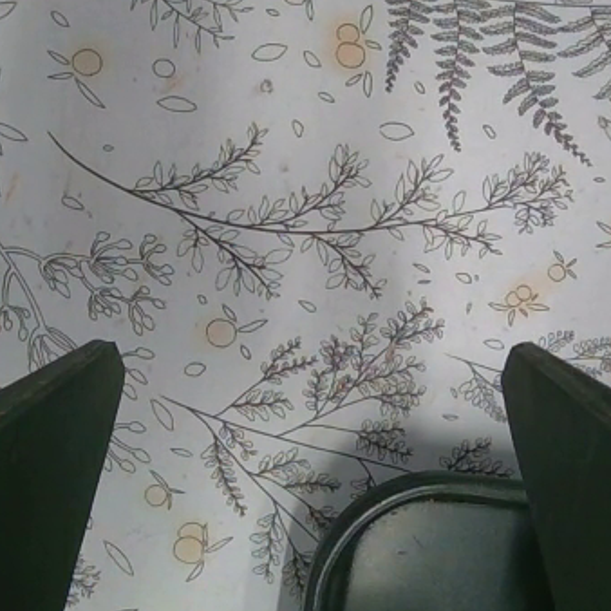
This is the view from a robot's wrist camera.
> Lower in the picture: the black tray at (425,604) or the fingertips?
The black tray at (425,604) is lower in the picture.
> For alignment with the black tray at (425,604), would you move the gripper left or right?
For the black tray at (425,604), it's right.
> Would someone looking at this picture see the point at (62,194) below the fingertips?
No.
